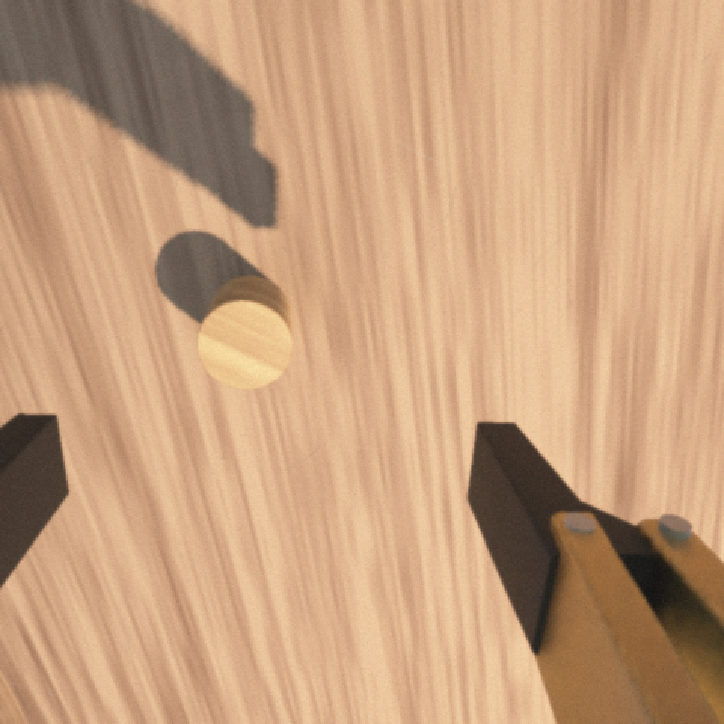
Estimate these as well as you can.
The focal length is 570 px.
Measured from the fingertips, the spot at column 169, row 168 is 12.3 cm away.
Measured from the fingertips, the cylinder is 6.7 cm away.
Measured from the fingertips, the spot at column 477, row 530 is 17.2 cm away.
